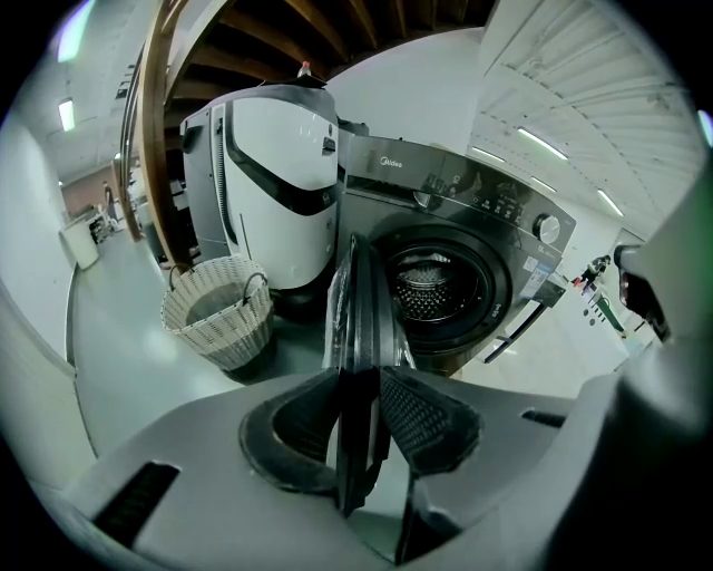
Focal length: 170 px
Which is more close to camera, the point at <299, 298> or the point at <360, 200>? point at <360, 200>
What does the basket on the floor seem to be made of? It seems to be made of woven, wicker-like strips.
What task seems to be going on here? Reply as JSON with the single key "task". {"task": "opening or closing the washing machine door"}
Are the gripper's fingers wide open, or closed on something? The fingers look closed on a thin, dark object between them.
